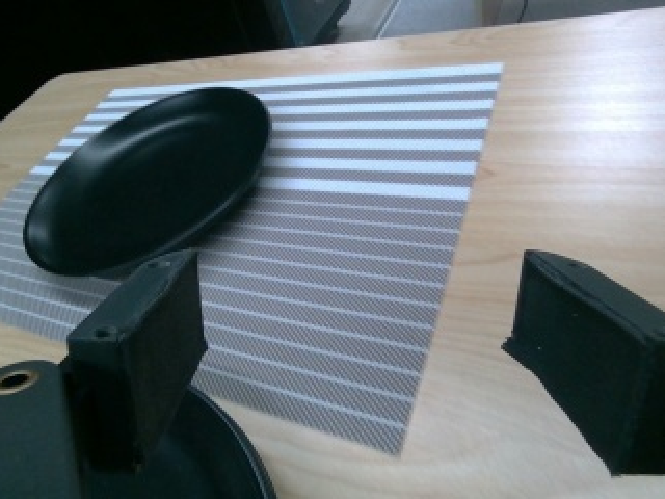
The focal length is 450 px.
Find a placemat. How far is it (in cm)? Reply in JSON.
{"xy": [327, 260], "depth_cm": 27.4}
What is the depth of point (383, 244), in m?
0.269
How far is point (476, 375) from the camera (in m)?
0.205
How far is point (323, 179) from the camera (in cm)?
32.3
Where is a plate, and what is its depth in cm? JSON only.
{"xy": [158, 177], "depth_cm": 37.9}
